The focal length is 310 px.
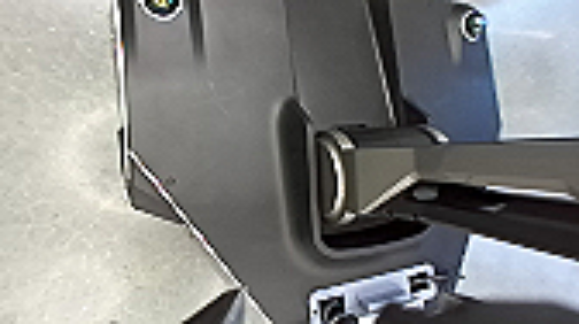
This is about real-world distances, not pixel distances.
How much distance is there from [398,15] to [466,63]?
168 millimetres

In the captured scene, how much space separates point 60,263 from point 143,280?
16.3 centimetres

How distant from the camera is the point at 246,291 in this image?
0.400 metres

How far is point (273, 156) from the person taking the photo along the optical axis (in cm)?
42.9

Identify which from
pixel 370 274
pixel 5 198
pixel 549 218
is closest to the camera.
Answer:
pixel 549 218

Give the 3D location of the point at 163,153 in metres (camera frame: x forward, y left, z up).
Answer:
(0.391, 0.157, 0.011)

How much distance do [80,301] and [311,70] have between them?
0.661 metres

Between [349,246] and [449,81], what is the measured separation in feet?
1.184

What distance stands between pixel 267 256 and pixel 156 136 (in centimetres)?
20.9

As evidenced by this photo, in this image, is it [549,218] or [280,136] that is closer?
[549,218]

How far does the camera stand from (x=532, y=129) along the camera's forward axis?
1.135 meters

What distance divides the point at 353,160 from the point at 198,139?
0.199m

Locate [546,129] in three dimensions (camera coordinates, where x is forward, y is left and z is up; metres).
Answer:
(1.162, -0.956, 0.123)

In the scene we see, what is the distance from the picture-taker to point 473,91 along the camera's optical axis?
23.23 inches

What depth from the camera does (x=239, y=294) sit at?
11.0 cm

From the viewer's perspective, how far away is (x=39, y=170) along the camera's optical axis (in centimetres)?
61.3

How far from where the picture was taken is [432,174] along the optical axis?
0.921 ft

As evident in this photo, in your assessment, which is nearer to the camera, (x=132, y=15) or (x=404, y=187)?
(x=404, y=187)

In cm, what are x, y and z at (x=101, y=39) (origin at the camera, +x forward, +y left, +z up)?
(63.4, 38.1, 24.9)

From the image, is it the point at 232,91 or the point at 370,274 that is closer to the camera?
the point at 232,91

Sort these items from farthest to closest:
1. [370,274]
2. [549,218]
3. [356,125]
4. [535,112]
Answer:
[535,112] > [356,125] > [370,274] > [549,218]

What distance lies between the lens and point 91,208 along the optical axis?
64.6 centimetres

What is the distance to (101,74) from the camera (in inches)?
25.30
